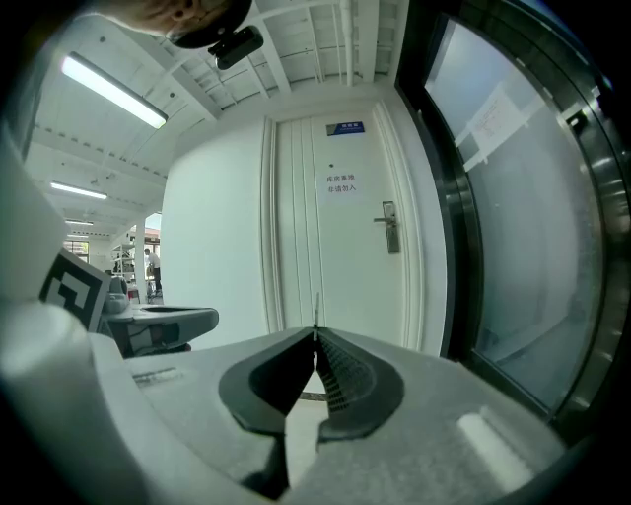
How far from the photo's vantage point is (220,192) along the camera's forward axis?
1036 millimetres

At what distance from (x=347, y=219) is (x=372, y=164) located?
0.431 meters

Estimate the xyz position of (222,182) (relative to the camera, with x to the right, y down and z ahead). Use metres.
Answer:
(-0.770, -0.577, 1.036)

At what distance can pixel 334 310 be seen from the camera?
903 mm

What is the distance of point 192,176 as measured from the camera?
1115 mm

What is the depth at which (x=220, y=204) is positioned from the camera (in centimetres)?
103.0

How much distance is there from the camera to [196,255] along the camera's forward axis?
1063 millimetres

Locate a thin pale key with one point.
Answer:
(316, 312)

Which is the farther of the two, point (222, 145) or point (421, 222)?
point (222, 145)

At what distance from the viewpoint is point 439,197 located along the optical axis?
765 mm

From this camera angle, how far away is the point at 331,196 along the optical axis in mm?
924

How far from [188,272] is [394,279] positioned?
1.633 metres

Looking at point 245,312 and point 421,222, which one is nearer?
point 421,222

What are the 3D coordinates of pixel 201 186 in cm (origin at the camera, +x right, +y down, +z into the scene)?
(-103.3, -59.9, 108.1)

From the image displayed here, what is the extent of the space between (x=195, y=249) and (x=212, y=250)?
0.217m

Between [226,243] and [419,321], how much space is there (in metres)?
1.428

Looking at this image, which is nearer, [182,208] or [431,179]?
[431,179]

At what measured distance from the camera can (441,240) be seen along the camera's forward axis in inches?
30.32
